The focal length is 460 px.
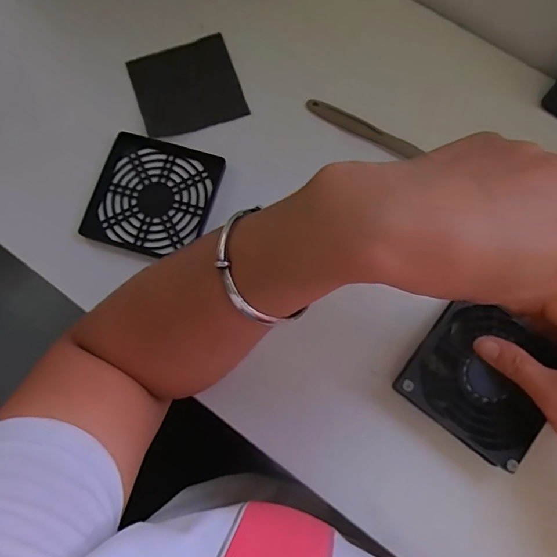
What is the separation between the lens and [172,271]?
25.8 cm

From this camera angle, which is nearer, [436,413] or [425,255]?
[425,255]

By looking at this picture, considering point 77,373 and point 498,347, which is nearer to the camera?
point 77,373

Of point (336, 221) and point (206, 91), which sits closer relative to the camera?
point (336, 221)

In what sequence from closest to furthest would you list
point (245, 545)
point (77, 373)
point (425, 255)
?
point (425, 255) < point (245, 545) < point (77, 373)

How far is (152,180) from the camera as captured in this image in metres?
0.397

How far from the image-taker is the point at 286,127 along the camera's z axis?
1.307 feet

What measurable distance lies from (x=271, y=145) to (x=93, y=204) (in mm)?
159

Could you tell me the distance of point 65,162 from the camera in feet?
2.783

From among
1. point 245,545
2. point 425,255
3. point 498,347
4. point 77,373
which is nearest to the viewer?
point 425,255

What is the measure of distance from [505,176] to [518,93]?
0.302 m

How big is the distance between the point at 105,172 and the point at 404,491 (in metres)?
0.348

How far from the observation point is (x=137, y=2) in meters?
0.748

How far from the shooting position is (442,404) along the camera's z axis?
32.1 cm

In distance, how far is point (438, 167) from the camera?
0.190m

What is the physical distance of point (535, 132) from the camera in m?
0.435

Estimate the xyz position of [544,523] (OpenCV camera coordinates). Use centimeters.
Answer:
(18.9, 17.4, 32.7)

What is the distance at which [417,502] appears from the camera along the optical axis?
0.330 meters

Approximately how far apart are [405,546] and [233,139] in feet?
1.124

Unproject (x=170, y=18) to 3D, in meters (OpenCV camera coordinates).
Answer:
(-0.184, -0.446, 0.789)

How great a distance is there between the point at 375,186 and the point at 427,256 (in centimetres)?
3.4

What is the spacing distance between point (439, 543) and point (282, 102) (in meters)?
0.369

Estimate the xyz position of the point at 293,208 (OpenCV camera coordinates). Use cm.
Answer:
(0.7, -3.2, 20.7)
